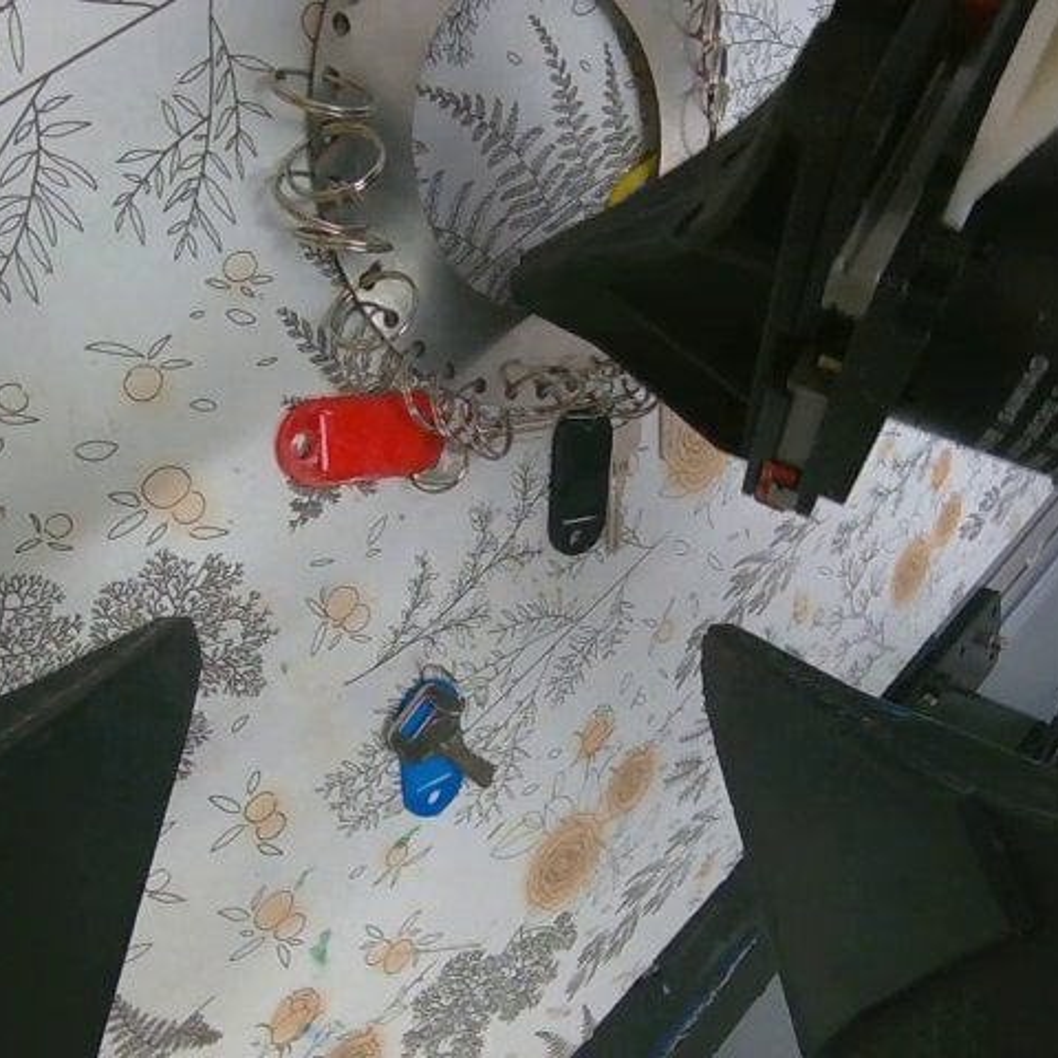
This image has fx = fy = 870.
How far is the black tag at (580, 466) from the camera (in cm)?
28.8
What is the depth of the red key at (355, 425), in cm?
22.8
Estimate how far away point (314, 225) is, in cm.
20.1
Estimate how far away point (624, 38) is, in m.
0.242
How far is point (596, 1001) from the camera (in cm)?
38.1
